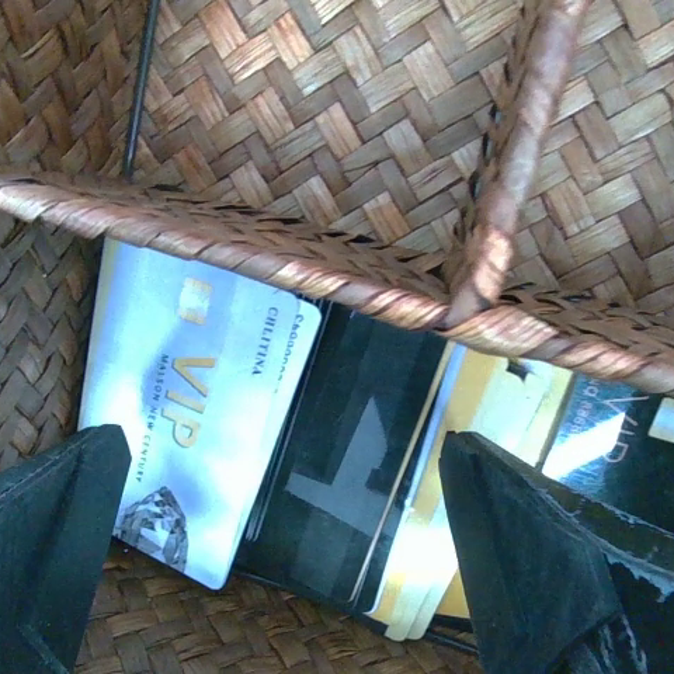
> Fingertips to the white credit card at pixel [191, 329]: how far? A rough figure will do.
approx. 4cm
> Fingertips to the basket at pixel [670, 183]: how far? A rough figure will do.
approx. 11cm
